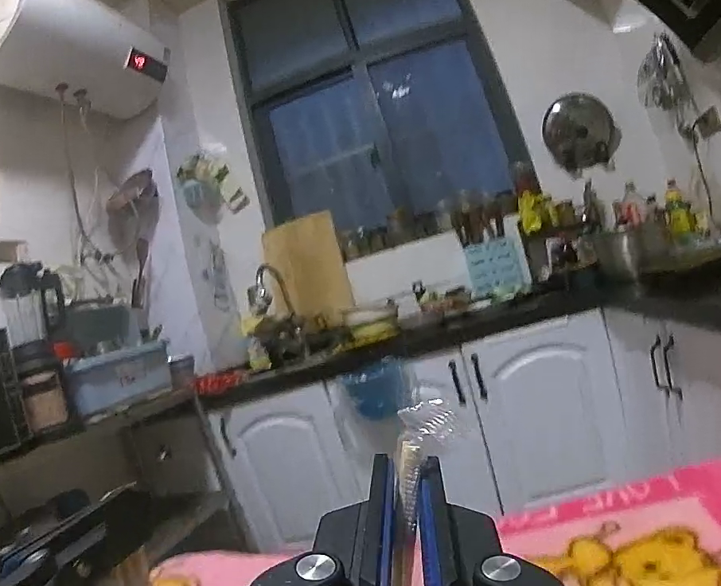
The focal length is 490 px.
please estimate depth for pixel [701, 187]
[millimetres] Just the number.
1297
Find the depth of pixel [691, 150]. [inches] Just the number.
53.3
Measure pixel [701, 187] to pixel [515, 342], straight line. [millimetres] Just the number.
854
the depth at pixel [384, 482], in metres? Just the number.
0.103
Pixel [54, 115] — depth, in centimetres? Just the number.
156.7
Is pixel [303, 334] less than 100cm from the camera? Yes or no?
No.
